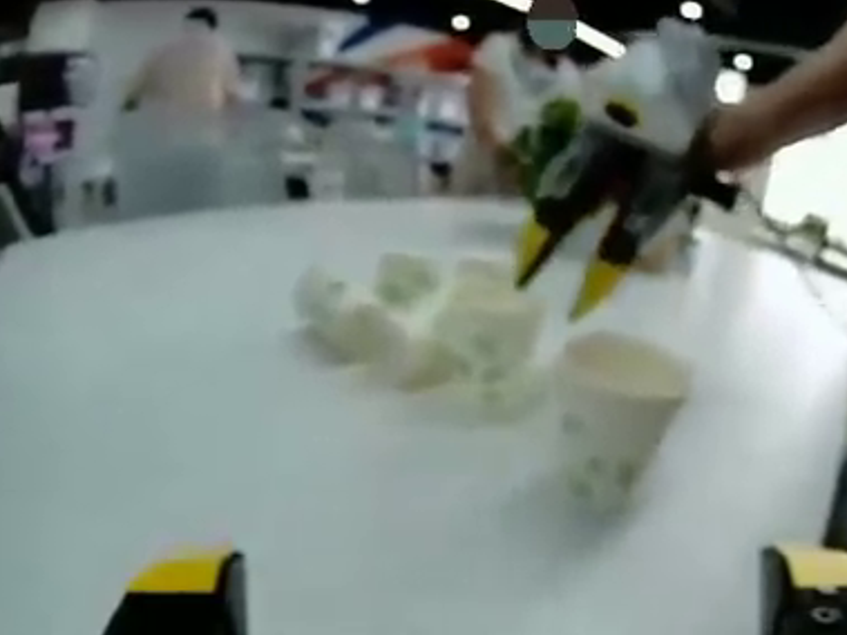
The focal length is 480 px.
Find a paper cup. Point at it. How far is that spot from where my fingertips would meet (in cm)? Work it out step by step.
Where the fingertips would meet: pixel (477, 536), depth ≈ 12.4 cm
Paper cup: pixel (638, 372), depth ≈ 26.5 cm
Ahead = object depth - fingertip depth = 26.5 - 12.4 = 14.1 cm
Right of the fingertips ≈ 9.0 cm
Down from the fingertips ≈ -3.9 cm
Total distance = sqrt(ahead^2 + right^2 + down^2) = sqrt(14.1^2 + 9.0^2 + (-3.9)^2) = 17.2 cm
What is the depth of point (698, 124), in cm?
25.7
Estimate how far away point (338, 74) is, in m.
4.400
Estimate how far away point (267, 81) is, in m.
3.985
